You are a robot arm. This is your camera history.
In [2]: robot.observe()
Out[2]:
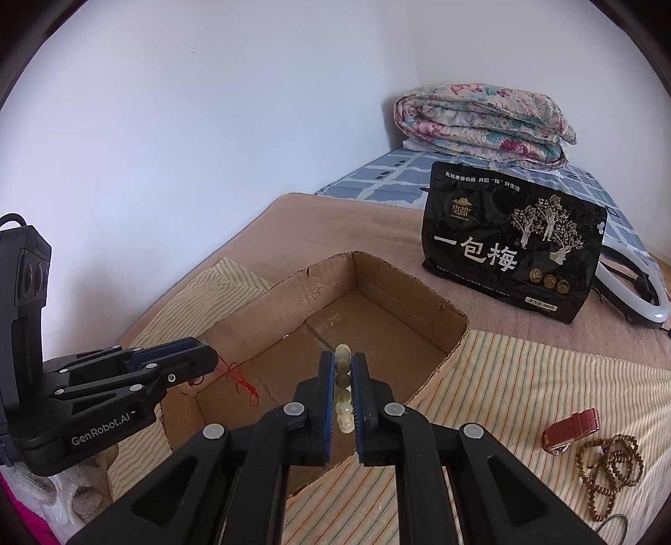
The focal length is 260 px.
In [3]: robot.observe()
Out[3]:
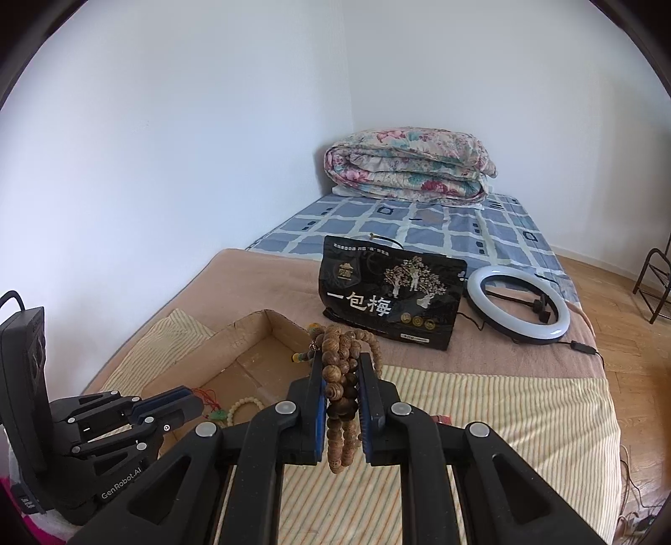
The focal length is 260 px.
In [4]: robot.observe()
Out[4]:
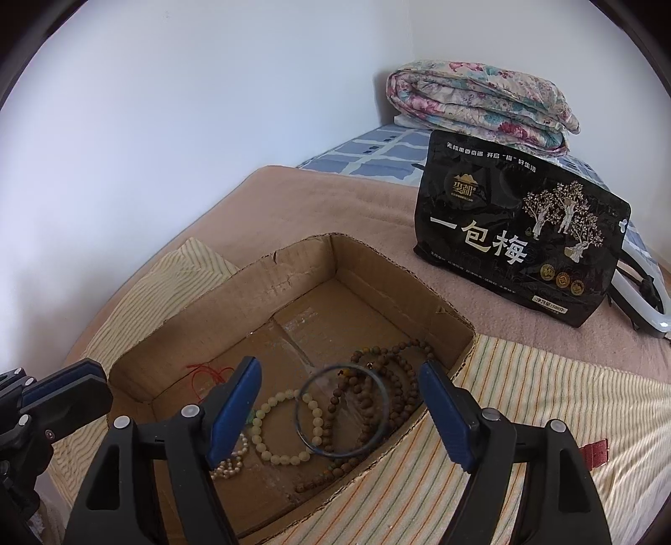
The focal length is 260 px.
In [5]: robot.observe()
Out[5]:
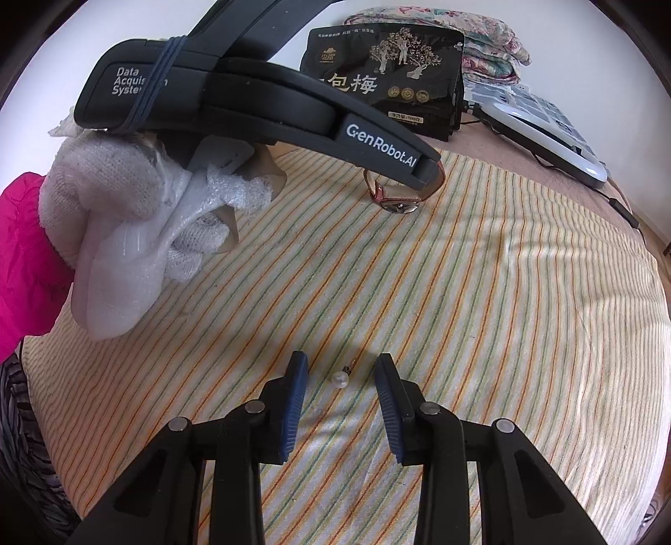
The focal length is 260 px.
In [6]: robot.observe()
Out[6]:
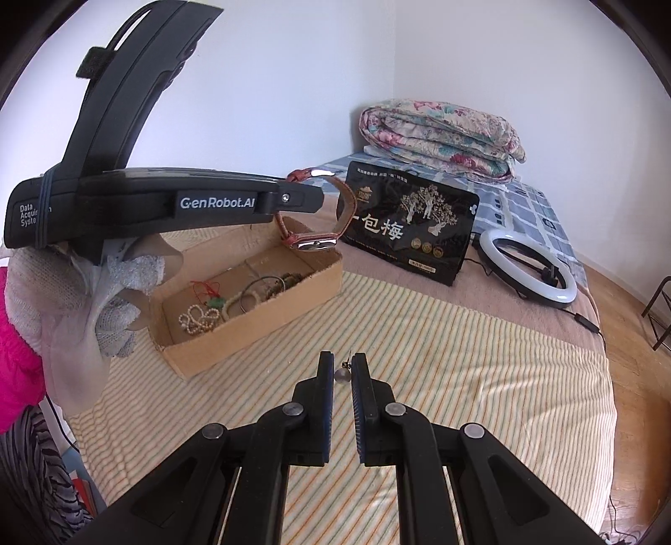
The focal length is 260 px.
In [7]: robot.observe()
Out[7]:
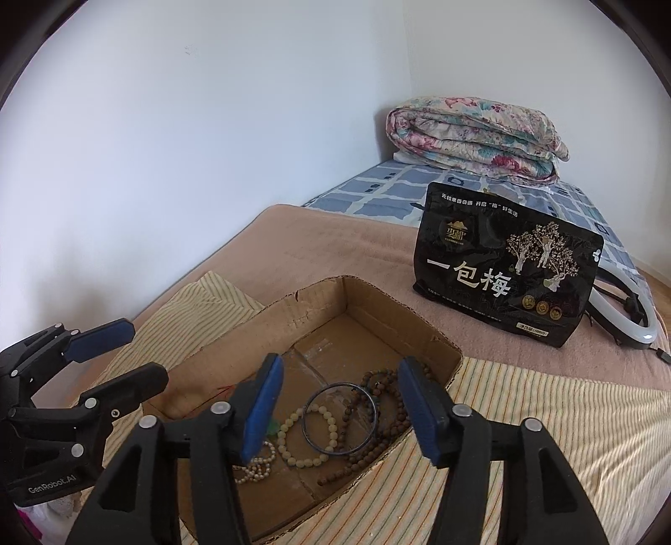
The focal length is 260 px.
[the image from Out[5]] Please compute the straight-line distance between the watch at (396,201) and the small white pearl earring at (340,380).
Straight line: 13.6 centimetres.

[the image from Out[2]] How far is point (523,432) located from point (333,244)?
approx 38.6 centimetres

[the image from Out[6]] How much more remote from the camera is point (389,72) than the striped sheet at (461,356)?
by 78.9 centimetres

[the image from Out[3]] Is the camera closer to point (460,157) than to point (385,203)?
yes

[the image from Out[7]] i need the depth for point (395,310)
The depth is 25.1 centimetres.

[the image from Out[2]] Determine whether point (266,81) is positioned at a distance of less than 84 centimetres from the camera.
yes

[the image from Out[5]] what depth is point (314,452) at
Around 10.3 centimetres.

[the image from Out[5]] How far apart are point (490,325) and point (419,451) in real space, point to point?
About 9.4 centimetres.

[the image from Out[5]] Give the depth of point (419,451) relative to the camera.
I'd say 6.3 centimetres.

